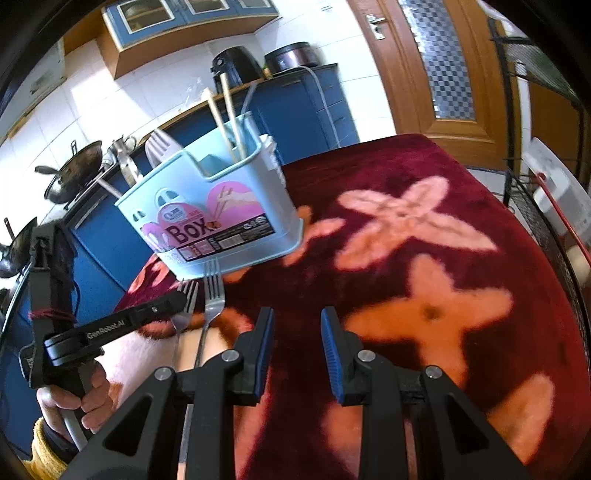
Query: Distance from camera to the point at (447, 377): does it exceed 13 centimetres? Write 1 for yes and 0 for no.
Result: 0
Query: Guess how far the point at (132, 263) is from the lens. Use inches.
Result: About 24.2 inches from the camera.
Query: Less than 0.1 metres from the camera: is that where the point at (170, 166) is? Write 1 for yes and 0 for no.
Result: 0
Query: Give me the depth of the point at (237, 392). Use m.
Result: That's 0.063 metres.
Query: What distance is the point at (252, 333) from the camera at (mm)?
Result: I'd estimate 94 millimetres.
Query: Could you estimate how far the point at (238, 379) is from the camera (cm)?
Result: It's about 6.8 centimetres away.
